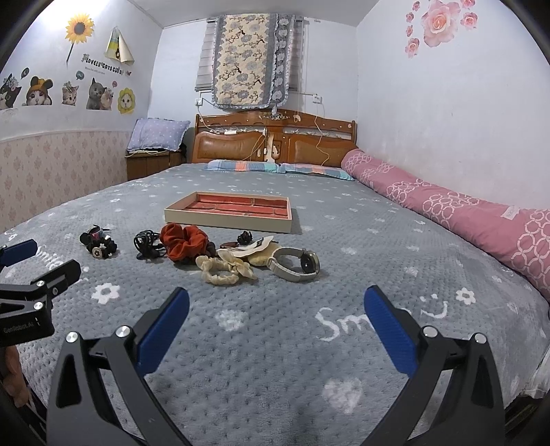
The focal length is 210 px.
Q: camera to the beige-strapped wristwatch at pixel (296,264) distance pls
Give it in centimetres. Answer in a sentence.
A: Looking through the camera, the beige-strapped wristwatch at pixel (296,264) is about 37.1 cm away.
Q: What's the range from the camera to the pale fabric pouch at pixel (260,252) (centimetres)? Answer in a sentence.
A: The pale fabric pouch at pixel (260,252) appears at a camera distance of 34.8 cm.
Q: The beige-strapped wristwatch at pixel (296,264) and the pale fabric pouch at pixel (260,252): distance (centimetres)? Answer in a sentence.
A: Taking depth into account, the beige-strapped wristwatch at pixel (296,264) and the pale fabric pouch at pixel (260,252) are 7.2 cm apart.
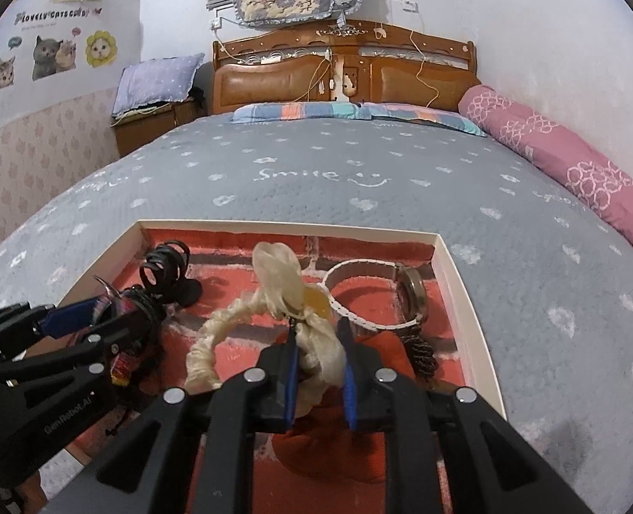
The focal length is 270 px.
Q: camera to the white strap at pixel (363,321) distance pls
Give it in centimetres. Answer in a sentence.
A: Looking through the camera, the white strap at pixel (363,321) is about 16.6 cm away.
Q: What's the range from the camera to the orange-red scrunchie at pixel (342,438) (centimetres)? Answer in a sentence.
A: The orange-red scrunchie at pixel (342,438) appears at a camera distance of 10.2 cm.
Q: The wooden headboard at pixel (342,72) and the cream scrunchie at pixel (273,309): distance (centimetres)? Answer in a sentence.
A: Taking depth into account, the wooden headboard at pixel (342,72) and the cream scrunchie at pixel (273,309) are 166.6 cm apart.
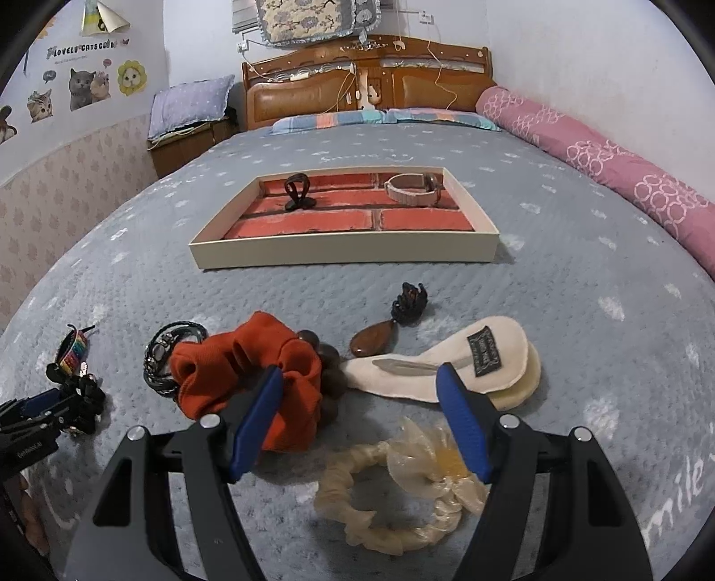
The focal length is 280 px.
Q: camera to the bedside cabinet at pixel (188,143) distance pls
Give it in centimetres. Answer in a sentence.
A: Looking through the camera, the bedside cabinet at pixel (188,143) is about 139.5 cm away.
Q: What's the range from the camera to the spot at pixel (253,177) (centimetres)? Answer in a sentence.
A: The spot at pixel (253,177) appears at a camera distance of 58.3 cm.
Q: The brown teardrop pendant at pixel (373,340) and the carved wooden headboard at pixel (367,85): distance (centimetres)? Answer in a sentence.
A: Taking depth into account, the brown teardrop pendant at pixel (373,340) and the carved wooden headboard at pixel (367,85) are 187.5 cm apart.
